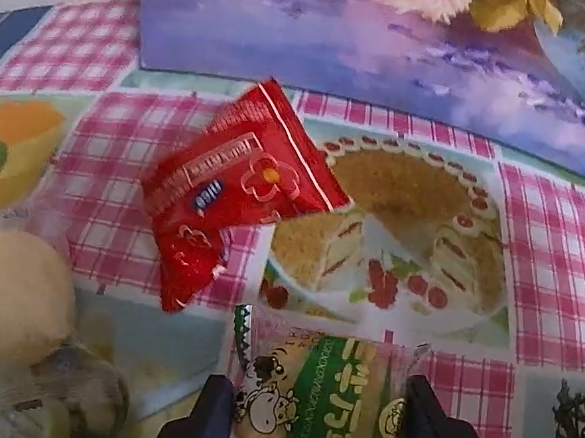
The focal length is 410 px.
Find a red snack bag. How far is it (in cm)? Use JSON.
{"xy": [254, 167], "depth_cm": 12.9}
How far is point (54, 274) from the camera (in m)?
0.134
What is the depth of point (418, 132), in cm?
21.9
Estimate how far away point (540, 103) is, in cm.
19.8
